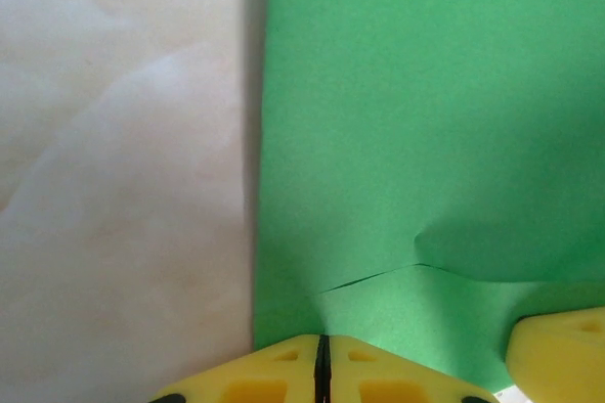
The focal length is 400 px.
- tool-frame planar end effector move to the green sheet at <458, 127>: Right 3.0 cm, then up 4.9 cm
- the green sheet at <458, 127> forward separation from the gripper tips along the gripper's axis: 2.0 cm
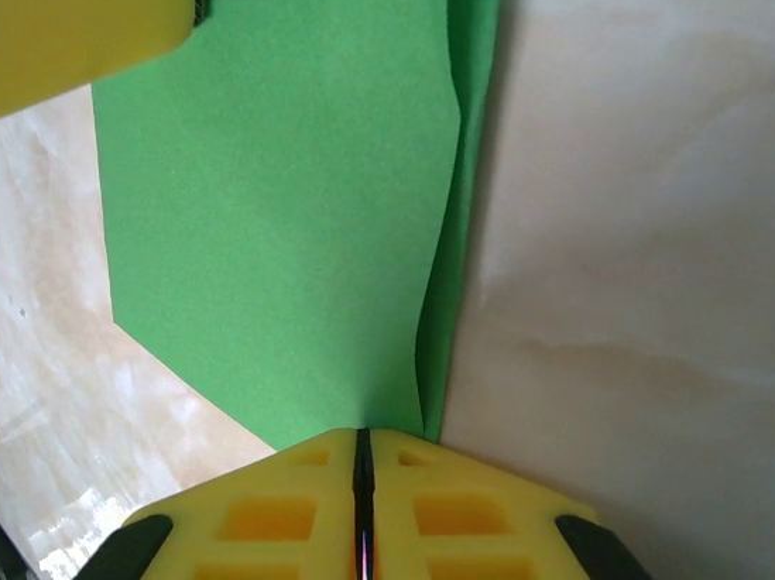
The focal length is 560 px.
- tool-frame planar end effector move to the green sheet at <284, 157>: Left 1.3 cm, then up 4.7 cm
- the green sheet at <284, 157> forward separation from the gripper tips along the gripper's axis: 1.7 cm
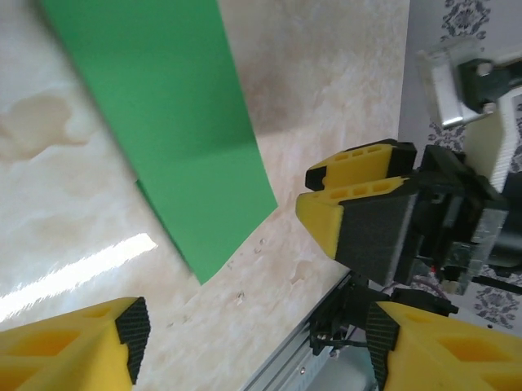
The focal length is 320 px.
- tool-frame planar end effector move to the green sheet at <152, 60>: Left 6.3 cm, then up 6.2 cm
- the green sheet forward separation from the gripper tips along the gripper's axis: 13.5 cm
